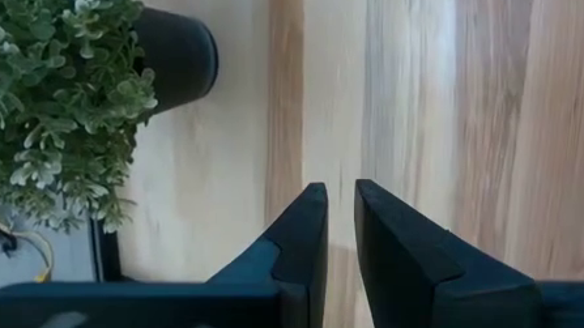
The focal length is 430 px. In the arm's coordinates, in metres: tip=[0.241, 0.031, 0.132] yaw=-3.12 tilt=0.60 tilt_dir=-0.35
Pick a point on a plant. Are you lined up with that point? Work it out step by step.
Plant: at (16, 99)
Where the gripper would land if it went straight down: (461, 128)
Offset right in the image ≈ -0.123 m
Offset up in the image ≈ 0.023 m
Image right, in the arm's axes = (cos(yaw), sin(yaw)) = (cos(-3.12), sin(-3.12)) = (-1.000, -0.022)
Image up, in the arm's axes = (-sin(yaw), cos(yaw)) = (0.022, -1.000)
Move = offset right × image right + offset up × image up = -0.123 × (-1.000, -0.022) + 0.023 × (0.022, -1.000) = (0.124, -0.020) m
Target = tip + move = (0.241, 0.031) + (0.124, -0.020) = (0.365, 0.011) m
Distance to move = √(0.124² + (-0.020)²) = 0.126 m
Lined up (within 0.02 m)? 0.126 ≥ 0.02, so no
